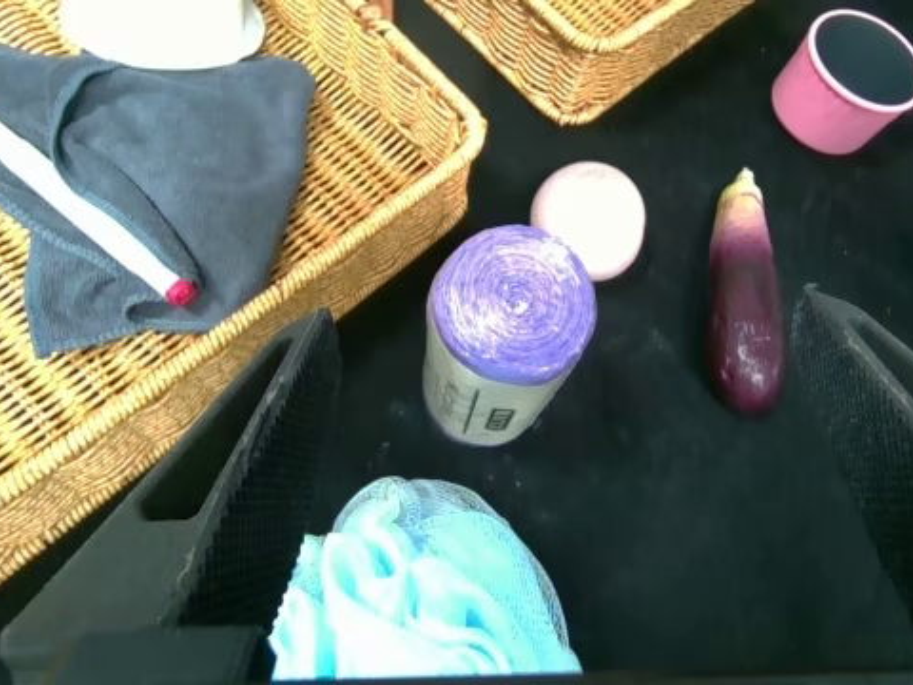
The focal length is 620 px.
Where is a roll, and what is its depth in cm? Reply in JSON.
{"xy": [512, 313], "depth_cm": 22.6}
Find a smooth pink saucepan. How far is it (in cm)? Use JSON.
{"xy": [854, 78], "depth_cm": 43.2}
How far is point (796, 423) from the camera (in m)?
0.358
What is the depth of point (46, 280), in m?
0.290
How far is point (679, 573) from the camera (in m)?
0.313
